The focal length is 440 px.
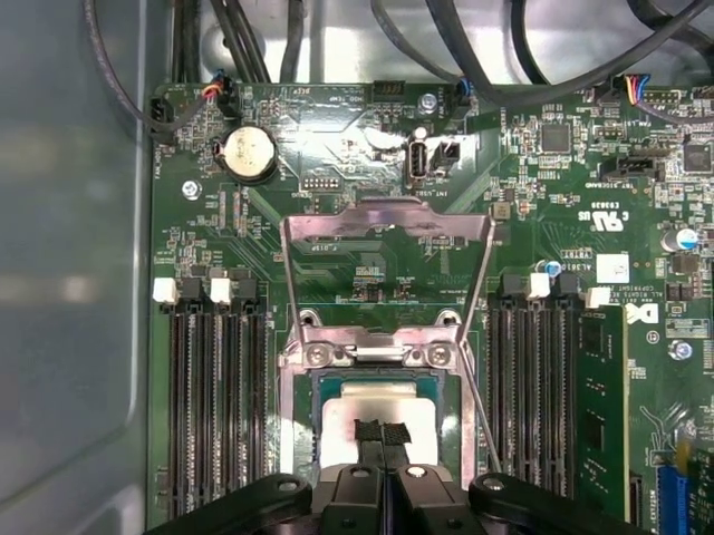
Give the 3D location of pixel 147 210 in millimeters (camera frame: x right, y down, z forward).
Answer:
(-83, -25, 175)

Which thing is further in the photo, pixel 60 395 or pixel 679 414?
pixel 679 414

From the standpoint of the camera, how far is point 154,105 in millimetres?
169

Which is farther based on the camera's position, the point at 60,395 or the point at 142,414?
the point at 142,414

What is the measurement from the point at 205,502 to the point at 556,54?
0.782 ft

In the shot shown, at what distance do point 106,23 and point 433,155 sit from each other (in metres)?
0.125

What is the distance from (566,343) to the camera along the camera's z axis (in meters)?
0.171

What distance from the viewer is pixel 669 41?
0.192 m

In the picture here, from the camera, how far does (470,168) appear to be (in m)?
0.178

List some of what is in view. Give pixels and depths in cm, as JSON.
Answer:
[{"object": "cpu", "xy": [346, 408], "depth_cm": 16.6}, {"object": "motherboard socket", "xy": [304, 354], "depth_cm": 17.1}]

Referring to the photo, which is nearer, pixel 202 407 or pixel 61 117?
pixel 61 117

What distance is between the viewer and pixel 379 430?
0.495 ft

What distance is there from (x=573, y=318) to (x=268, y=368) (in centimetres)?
12.0

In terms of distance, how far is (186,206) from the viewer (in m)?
0.177

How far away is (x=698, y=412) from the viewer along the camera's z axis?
0.175 meters

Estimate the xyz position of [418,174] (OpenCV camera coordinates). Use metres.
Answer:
(0.023, -0.037, 0.166)

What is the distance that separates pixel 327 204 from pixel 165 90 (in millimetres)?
81

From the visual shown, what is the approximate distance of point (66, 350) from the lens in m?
0.129
